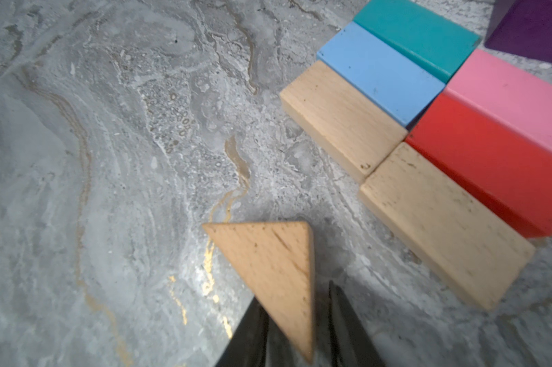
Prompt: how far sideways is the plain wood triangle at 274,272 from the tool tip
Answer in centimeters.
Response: About 1.0 centimeters left, I think.

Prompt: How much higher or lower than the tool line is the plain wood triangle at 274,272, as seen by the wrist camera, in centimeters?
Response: Move 2.1 centimeters up.

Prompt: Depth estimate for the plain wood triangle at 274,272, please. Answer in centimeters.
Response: It's roughly 8.2 centimeters from the lens.

